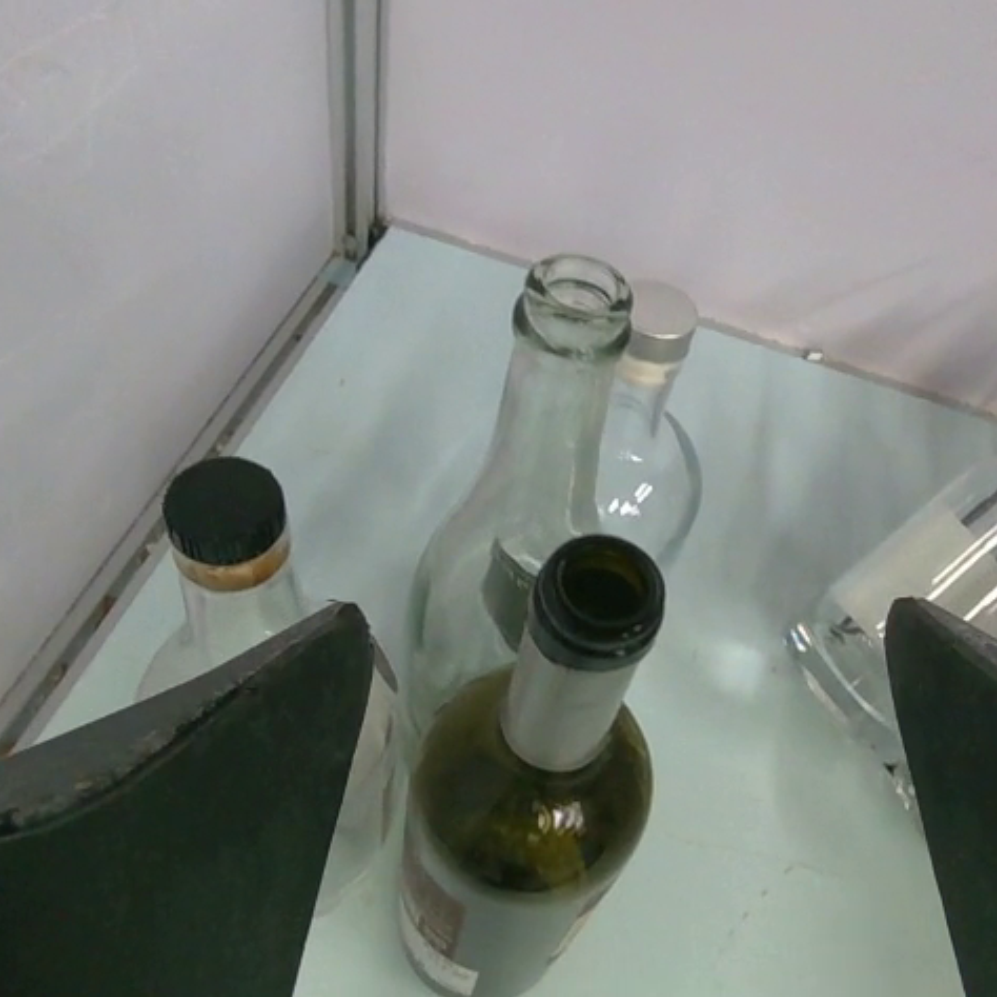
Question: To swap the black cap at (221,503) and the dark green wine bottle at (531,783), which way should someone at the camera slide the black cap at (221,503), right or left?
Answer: Right

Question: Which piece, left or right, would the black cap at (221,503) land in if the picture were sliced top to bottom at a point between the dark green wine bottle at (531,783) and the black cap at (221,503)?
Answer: Left

